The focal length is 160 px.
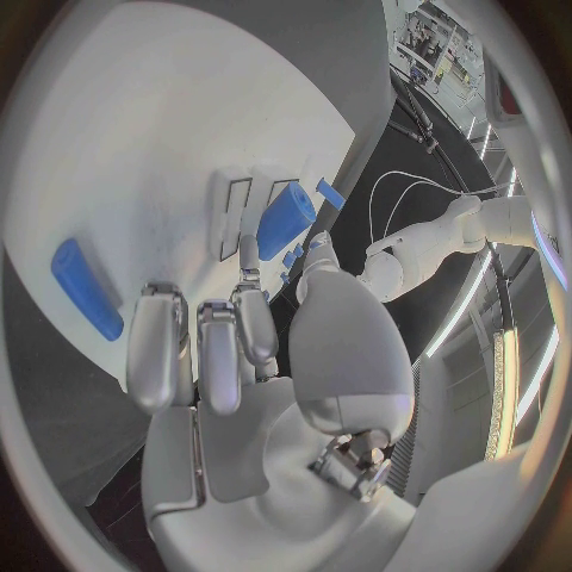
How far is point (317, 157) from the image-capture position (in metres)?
0.174

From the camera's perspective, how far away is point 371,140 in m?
0.356

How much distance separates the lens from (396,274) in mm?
266

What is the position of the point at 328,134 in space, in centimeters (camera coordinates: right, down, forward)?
(5.9, -14.8, 15.8)

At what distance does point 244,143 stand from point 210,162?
1.01 inches

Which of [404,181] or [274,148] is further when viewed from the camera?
[404,181]

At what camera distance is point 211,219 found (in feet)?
0.338

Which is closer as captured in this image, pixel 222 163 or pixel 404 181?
pixel 222 163

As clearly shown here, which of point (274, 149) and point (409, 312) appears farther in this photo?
point (409, 312)

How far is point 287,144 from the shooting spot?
118mm

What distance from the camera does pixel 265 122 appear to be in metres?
0.085

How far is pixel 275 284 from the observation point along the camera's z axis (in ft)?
1.304

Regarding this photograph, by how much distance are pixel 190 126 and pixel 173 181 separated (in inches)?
0.91

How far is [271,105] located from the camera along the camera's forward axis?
0.079 m

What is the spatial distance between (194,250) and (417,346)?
1293mm

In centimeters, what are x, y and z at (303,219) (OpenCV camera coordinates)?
(1.8, -4.0, 11.8)

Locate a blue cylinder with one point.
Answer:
(86, 287)

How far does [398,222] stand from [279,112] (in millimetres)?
729
